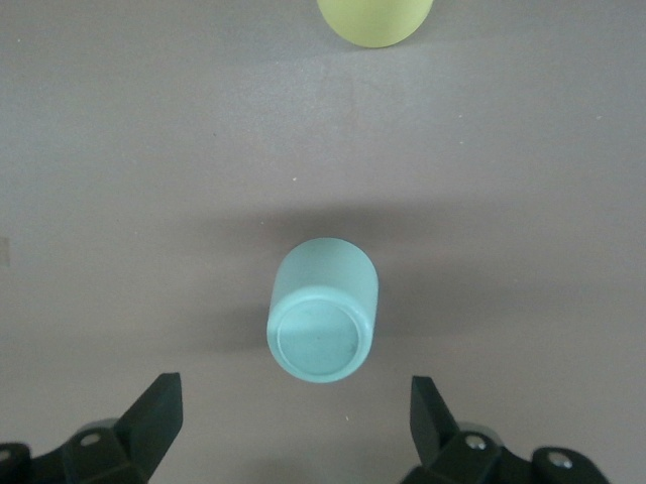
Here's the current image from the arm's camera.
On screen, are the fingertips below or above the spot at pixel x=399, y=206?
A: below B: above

A

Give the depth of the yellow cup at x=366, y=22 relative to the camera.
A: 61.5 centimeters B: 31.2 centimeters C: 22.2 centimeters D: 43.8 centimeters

C

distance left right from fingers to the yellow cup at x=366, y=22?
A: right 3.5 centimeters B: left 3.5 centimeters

A

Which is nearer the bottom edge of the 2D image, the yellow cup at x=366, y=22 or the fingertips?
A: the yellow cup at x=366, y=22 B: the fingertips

B

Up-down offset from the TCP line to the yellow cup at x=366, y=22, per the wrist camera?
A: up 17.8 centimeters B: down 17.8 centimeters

A

